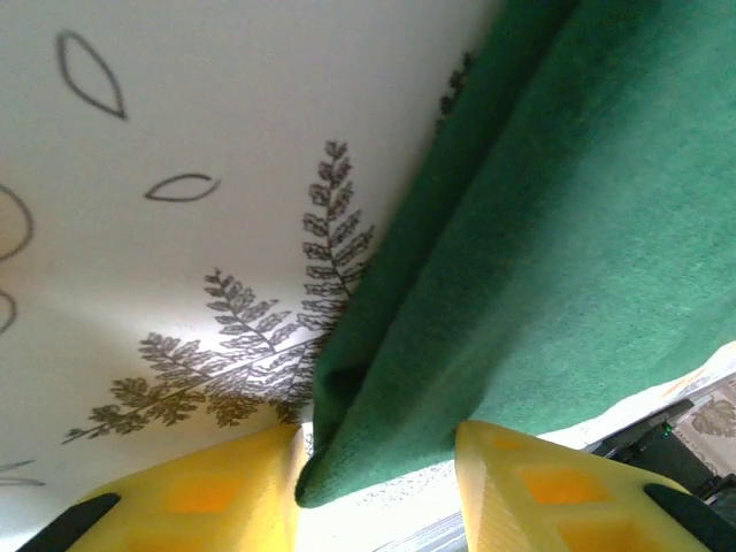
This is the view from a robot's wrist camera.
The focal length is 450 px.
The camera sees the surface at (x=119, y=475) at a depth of 73 millimeters.
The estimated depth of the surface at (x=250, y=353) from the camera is 68 millimeters.
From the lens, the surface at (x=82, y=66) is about 34 millimeters away.
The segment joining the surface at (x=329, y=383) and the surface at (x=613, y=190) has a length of 51 millimeters.
